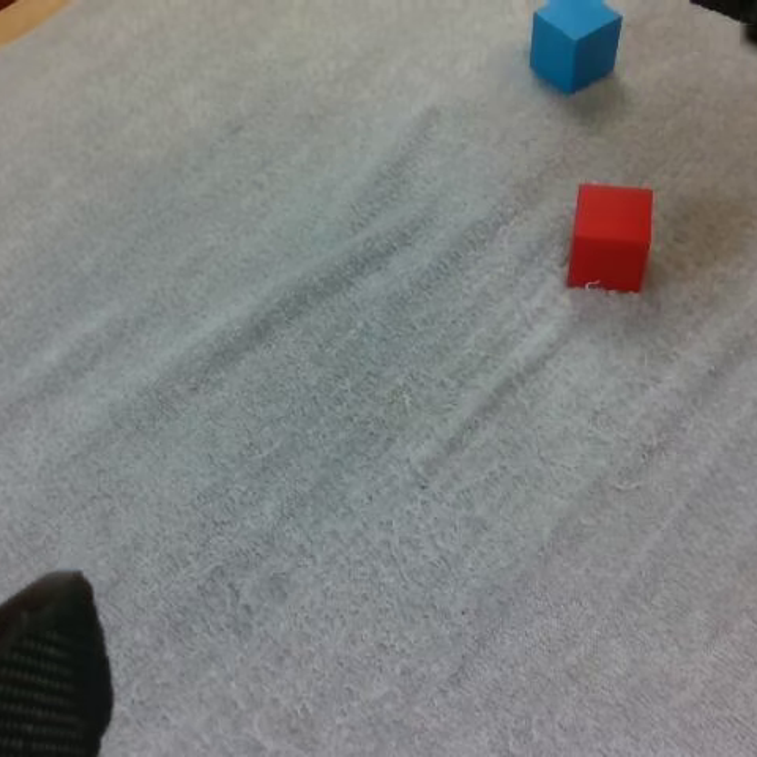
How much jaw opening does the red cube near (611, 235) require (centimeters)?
4.0 centimetres
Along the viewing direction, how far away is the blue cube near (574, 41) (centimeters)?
58.9 centimetres
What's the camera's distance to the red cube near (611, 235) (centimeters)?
49.3 centimetres
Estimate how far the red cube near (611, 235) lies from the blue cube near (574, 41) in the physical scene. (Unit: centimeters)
16.4 centimetres
